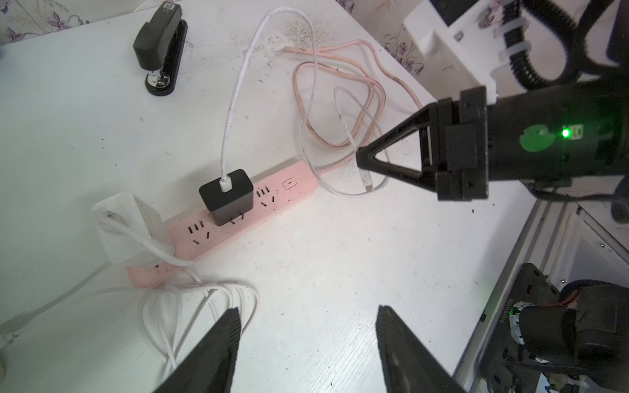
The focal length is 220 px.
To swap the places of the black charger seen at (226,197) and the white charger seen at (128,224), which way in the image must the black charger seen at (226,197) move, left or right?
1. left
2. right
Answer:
1
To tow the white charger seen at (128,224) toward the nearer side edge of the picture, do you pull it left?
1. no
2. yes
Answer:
2
